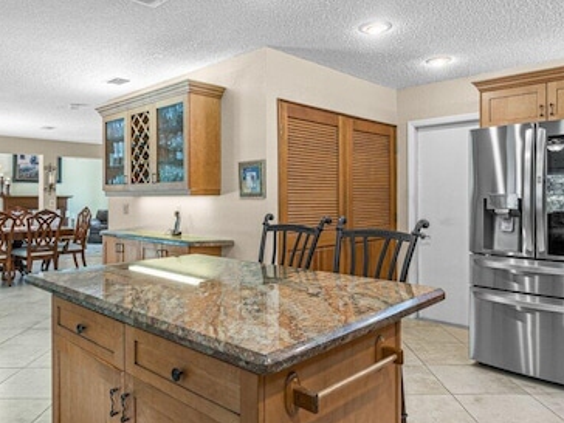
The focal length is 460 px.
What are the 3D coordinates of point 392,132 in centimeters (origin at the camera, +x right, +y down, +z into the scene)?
(117, -84, 481)

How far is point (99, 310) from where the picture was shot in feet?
4.61

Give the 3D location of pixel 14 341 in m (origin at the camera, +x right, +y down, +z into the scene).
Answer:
(-2.26, 1.10, 3.92)

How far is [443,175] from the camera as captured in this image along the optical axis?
4.54 meters

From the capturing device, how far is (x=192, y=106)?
3.79 meters

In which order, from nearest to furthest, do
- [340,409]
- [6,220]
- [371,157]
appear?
[340,409]
[371,157]
[6,220]

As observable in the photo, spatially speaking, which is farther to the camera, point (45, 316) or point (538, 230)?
point (45, 316)

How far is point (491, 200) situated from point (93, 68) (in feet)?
11.7

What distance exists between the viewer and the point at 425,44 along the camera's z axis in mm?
3436

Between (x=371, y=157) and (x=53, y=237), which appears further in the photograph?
(x=53, y=237)

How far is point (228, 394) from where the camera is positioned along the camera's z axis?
106cm

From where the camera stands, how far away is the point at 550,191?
301 cm

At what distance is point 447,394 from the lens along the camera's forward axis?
294 centimetres

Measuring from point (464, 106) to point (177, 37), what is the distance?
107 inches

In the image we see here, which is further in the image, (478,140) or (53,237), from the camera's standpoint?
(53,237)

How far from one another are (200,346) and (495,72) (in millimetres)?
4047

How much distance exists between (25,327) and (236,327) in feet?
13.1

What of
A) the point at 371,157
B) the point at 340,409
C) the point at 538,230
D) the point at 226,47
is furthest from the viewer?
the point at 371,157

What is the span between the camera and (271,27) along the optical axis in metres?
3.13

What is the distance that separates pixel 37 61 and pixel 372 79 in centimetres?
306

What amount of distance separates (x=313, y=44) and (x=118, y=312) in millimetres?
2746

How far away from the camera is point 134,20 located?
9.94 feet

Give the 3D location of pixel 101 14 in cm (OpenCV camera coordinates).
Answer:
(-117, -128, 292)
